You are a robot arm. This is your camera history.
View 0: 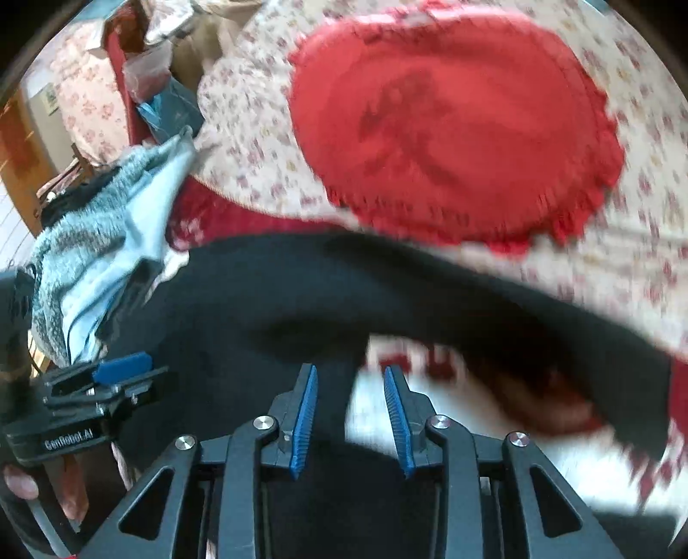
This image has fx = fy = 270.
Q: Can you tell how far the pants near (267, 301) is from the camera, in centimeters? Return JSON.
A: {"estimate_cm": 19.9}
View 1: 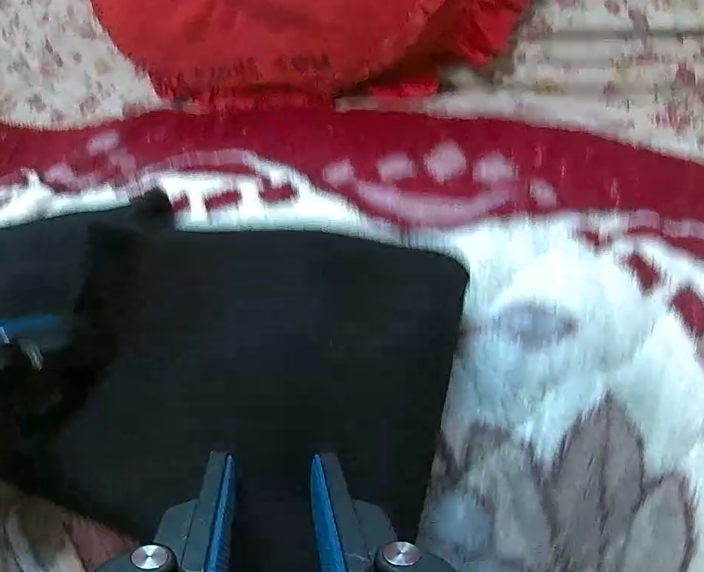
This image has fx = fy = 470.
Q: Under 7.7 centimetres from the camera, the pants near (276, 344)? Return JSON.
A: {"estimate": false}
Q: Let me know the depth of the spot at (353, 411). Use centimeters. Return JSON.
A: {"estimate_cm": 12.9}
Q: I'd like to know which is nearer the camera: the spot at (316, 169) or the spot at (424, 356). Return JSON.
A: {"estimate": "spot at (424, 356)"}
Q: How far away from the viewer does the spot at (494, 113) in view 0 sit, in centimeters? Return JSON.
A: {"estimate_cm": 16.2}
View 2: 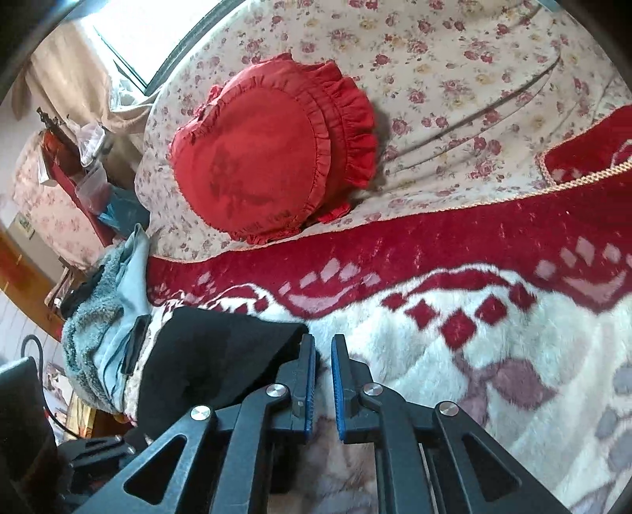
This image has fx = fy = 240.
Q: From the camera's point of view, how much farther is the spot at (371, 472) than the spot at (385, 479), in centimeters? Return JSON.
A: {"estimate_cm": 7.6}
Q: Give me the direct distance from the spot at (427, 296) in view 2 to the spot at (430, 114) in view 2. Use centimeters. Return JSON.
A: {"estimate_cm": 28.9}
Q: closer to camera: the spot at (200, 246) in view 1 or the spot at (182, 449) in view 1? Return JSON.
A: {"estimate": "spot at (182, 449) in view 1"}
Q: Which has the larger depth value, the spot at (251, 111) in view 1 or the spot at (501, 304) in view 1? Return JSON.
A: {"estimate": "spot at (251, 111) in view 1"}
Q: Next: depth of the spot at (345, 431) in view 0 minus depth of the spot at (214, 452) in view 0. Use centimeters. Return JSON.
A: {"estimate_cm": 7.6}
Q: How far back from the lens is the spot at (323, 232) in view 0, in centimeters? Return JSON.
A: {"estimate_cm": 23.0}
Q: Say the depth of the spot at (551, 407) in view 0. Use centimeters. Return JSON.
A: {"estimate_cm": 12.4}
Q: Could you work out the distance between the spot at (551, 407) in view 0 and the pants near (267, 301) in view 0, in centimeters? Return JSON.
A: {"estimate_cm": 22.0}
